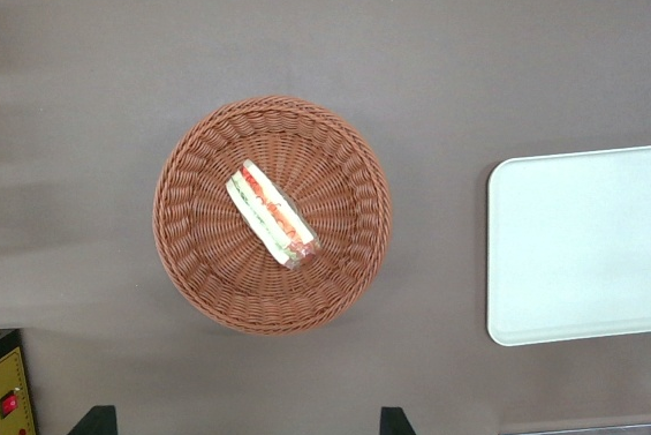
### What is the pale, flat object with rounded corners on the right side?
A tray

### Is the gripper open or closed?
Open

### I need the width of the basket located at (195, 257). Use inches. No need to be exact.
~12 in

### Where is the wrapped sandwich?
In the round wicker basket

